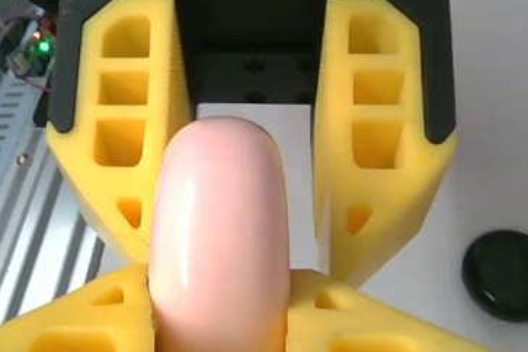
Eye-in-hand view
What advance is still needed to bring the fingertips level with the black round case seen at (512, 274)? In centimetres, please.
15.5 centimetres in the pointing direction.
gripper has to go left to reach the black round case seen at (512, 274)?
No.
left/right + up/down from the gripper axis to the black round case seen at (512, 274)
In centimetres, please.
Move 15.1 centimetres to the right and 14.2 centimetres down.
